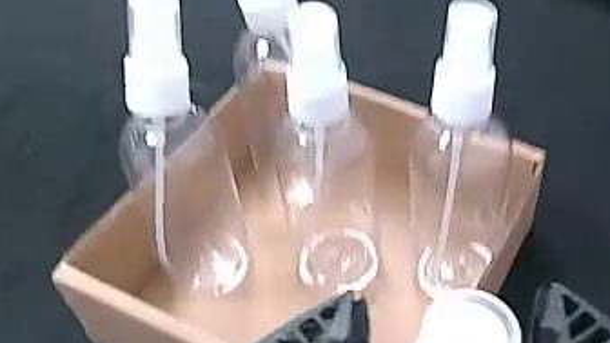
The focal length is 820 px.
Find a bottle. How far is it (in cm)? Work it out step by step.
Location: (460, 151)
Edge pixels: (413, 147), (511, 147)
Apparent span = 511 - 413 = 98 px
Physical span ≈ 4.0 cm
Distance from the camera = focal length × physical span / apparent span = 820 × 4.0 / 98 = 33.5 cm
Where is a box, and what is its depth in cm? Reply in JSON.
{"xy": [113, 282], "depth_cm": 34.7}
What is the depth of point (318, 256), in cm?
34.6
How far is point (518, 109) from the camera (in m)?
0.452
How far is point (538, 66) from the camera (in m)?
0.474
